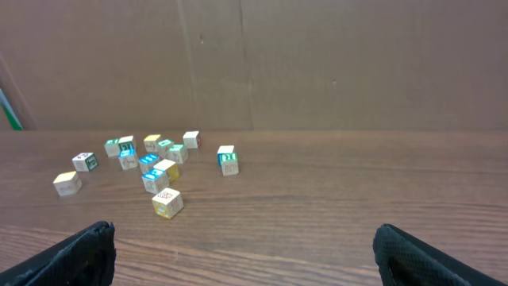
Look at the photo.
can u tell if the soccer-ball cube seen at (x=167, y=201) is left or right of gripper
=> Left
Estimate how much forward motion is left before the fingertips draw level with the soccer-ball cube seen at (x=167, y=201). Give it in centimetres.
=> 23.3 centimetres
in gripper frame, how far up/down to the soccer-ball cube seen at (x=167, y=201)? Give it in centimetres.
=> Down 16.4 centimetres
